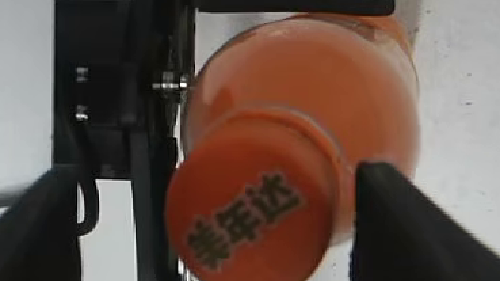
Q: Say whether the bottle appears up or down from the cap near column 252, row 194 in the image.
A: Up.
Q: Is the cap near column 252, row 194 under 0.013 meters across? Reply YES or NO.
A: NO.
